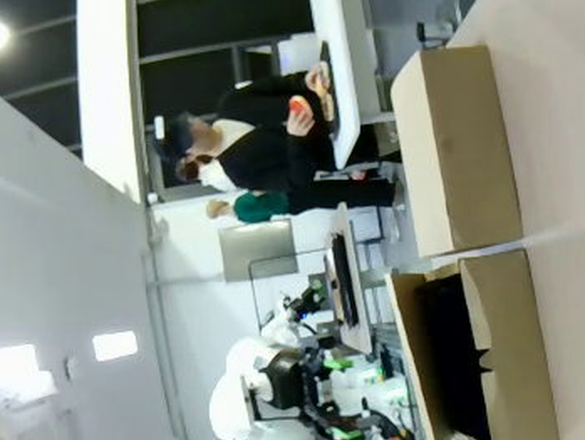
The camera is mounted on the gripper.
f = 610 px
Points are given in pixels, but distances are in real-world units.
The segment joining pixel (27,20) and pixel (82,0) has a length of 1.9 feet.
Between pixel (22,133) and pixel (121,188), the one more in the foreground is pixel (22,133).
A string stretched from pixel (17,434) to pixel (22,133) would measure 5.7 feet.
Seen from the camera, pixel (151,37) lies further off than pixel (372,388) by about 11.2 feet.
